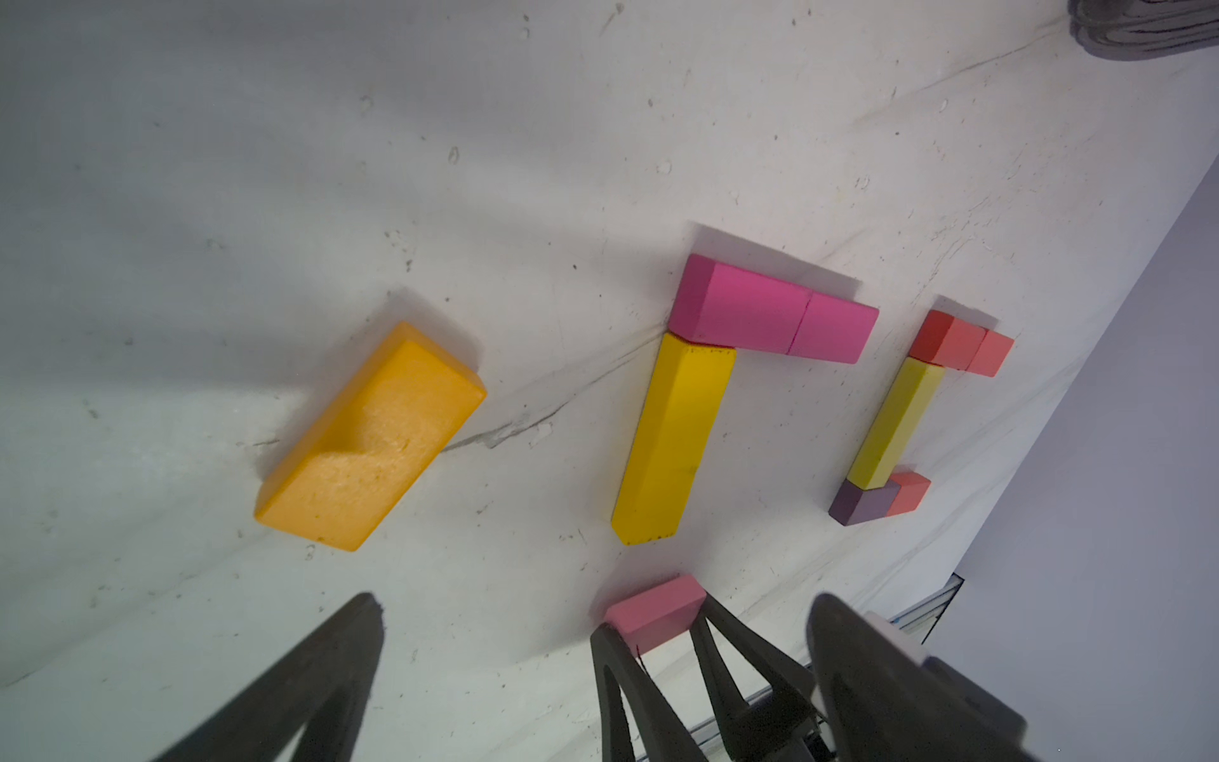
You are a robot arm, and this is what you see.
Q1. Estimate the actual length of the yellow block at 692,374.
A1. 8.8 cm

